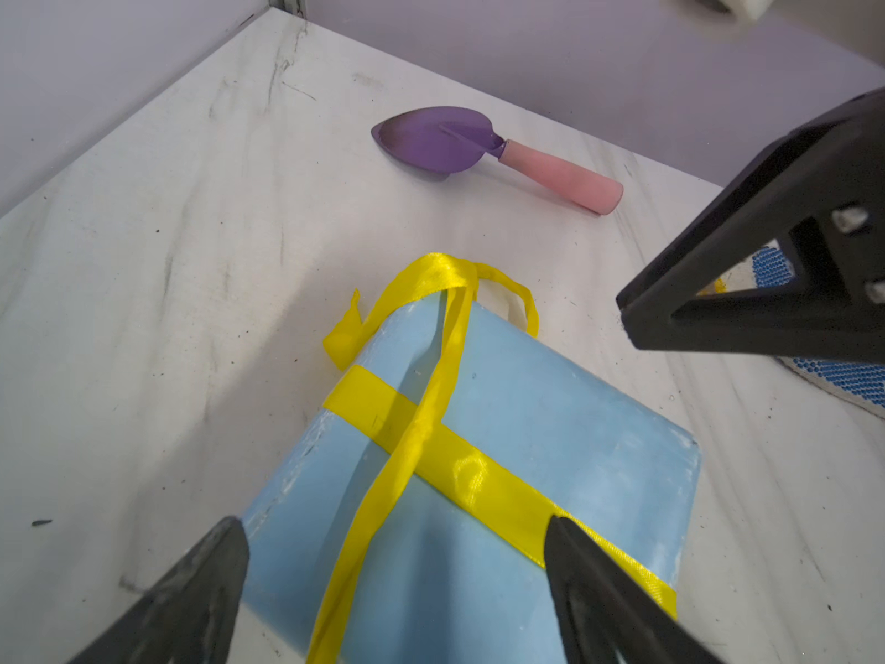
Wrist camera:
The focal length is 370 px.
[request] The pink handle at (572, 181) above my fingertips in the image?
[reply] yes
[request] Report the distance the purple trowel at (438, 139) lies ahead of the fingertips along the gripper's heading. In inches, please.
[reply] 11
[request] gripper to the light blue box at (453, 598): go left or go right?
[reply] right
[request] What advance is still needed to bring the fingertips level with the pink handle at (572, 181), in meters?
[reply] 0.25
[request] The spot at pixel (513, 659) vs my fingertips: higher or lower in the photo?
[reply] lower
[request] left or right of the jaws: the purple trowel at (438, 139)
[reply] right
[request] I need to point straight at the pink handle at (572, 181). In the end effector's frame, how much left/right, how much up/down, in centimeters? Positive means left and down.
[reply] -14, -5
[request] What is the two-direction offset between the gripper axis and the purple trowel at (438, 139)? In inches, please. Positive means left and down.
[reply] -1, -3
